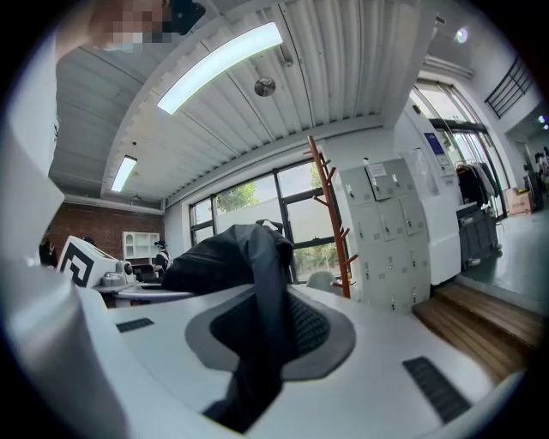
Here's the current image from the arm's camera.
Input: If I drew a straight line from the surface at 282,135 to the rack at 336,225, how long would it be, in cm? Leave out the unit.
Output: 213
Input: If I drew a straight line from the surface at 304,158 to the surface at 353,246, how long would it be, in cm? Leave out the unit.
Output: 180
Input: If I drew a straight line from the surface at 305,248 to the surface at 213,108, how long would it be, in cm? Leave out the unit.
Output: 255
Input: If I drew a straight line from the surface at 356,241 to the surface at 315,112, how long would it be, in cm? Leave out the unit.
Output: 197
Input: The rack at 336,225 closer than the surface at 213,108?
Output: yes
